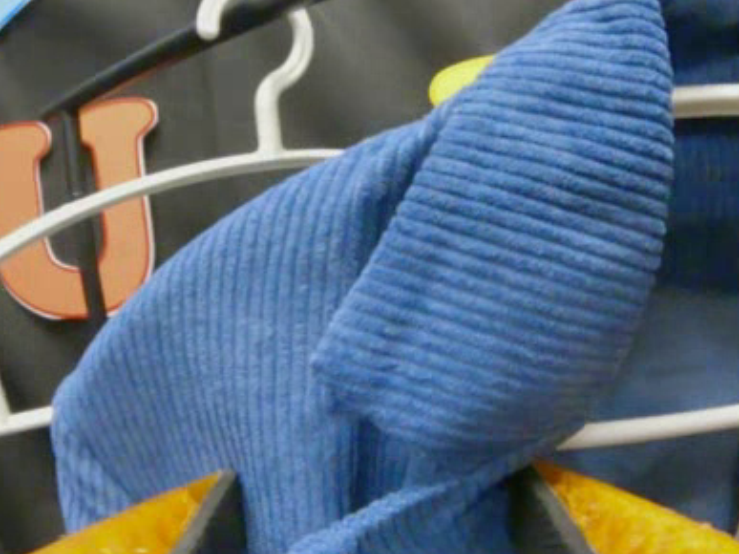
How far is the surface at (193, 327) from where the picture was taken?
I'd estimate 12.8 cm.
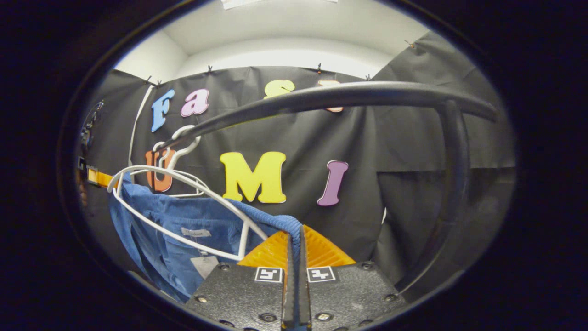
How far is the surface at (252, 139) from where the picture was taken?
I'd estimate 71.2 cm.
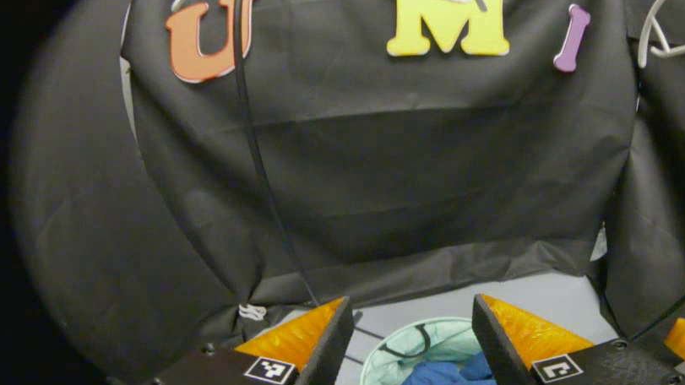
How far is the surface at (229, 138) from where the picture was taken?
I'd estimate 49.5 cm.
